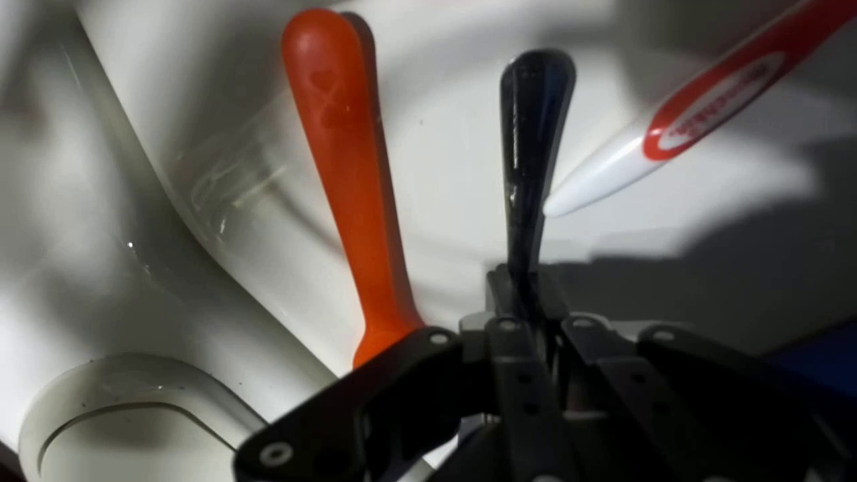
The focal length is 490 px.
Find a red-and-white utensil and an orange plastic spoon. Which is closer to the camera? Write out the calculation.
Red-and-white utensil: pixel (719, 102), depth ≈ 13.2 cm
Orange plastic spoon: pixel (345, 165), depth ≈ 15.4 cm
Depths: 13.2 < 15.4
Answer: red-and-white utensil
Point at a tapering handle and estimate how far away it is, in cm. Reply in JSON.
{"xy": [537, 120], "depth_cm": 14.3}
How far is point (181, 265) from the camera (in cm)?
18.7
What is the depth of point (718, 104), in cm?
13.2
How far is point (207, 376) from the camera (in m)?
0.203
